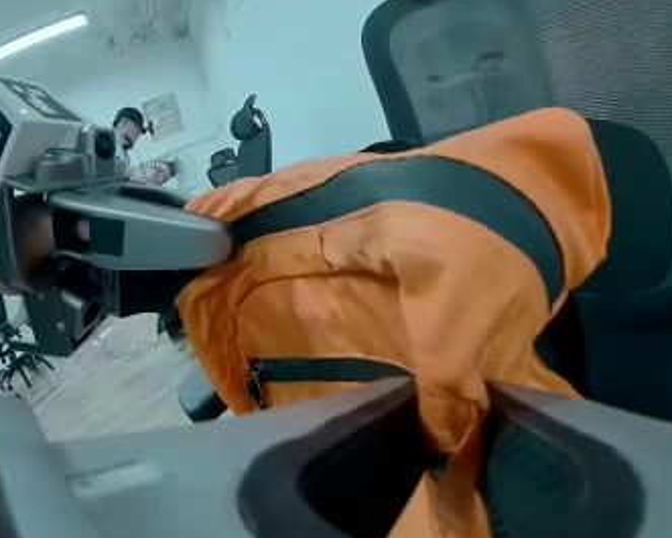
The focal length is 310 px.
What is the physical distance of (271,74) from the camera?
213.6cm

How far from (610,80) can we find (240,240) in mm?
415

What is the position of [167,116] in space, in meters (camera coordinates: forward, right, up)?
(4.091, -2.511, 2.022)

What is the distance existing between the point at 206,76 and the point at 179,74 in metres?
0.432

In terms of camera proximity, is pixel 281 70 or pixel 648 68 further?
pixel 281 70

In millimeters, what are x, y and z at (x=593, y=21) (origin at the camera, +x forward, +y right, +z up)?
(206, 288, 304)

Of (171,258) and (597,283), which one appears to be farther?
(597,283)

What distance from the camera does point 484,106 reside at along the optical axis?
35.3cm

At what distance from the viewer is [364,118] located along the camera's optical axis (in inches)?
55.54

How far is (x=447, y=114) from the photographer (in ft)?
1.320

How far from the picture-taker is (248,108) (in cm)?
144.5

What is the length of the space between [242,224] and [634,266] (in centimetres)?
42.4

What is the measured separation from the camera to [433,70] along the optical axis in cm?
39.4

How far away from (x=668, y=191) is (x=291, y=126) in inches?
92.62

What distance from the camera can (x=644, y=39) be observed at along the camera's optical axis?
0.555 feet

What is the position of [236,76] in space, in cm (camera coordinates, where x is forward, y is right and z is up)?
(284.3, -111.2, 186.6)

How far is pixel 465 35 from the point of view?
0.338 meters

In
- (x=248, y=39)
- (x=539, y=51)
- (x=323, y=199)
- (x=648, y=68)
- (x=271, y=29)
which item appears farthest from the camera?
(x=248, y=39)

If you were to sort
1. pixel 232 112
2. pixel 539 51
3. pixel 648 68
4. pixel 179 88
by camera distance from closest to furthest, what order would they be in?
pixel 648 68
pixel 539 51
pixel 232 112
pixel 179 88

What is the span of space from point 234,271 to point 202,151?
16.359 feet

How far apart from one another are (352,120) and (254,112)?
19.39 inches

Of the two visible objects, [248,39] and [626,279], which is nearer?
[626,279]

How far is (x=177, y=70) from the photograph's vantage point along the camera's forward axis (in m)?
3.960
